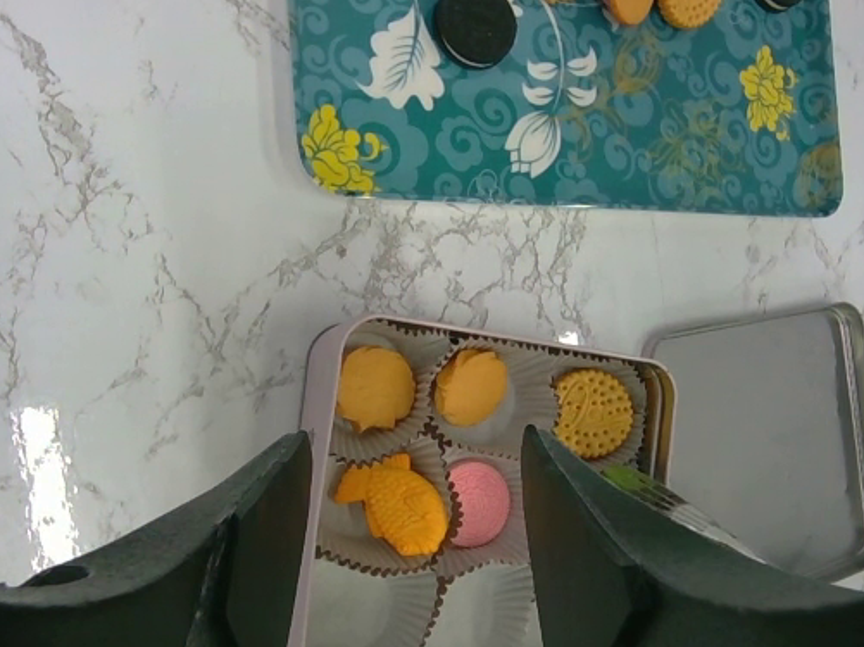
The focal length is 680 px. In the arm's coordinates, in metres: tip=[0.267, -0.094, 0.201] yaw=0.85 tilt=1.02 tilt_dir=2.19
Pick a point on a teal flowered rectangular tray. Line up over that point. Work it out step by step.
Teal flowered rectangular tray: at (654, 116)
Spot straight below the gripper: (277, 435)
Offset right in the image ≈ 0.227 m
Offset up in the image ≈ 0.195 m
Image right, in the arm's axes = (cos(yaw), sin(yaw)) = (cos(0.85), sin(0.85)) = (0.660, 0.751)
Image up, in the arm's axes = (-sin(yaw), cos(yaw)) = (-0.751, 0.660)
Move = offset right * image right + offset up * image up = 0.227 * (0.660, 0.751) + 0.195 * (-0.751, 0.660) = (0.003, 0.299) m
Target = tip + move = (0.267, -0.094) + (0.003, 0.299) = (0.270, 0.205) m
Length of the move = sqrt(0.003^2 + 0.299^2) = 0.299 m
Lined up before the move (within 0.02 m)? 0.299 >= 0.02, so no
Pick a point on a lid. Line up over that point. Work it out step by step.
Lid: at (776, 440)
Spot straight below the gripper: (277, 435)
Offset right in the image ≈ 0.331 m
Offset up in the image ≈ -0.006 m
Image right, in the arm's axes = (cos(yaw), sin(yaw)) = (cos(0.85), sin(0.85)) = (0.660, 0.751)
Image up, in the arm's axes = (-sin(yaw), cos(yaw)) = (-0.751, 0.660)
Move = offset right * image right + offset up * image up = 0.331 * (0.660, 0.751) + (-0.006) * (-0.751, 0.660) = (0.223, 0.245) m
Target = tip + move = (0.267, -0.094) + (0.223, 0.245) = (0.490, 0.151) m
Length of the move = sqrt(0.223^2 + 0.245^2) = 0.331 m
Lined up before the move (within 0.02 m)? 0.331 >= 0.02, so no
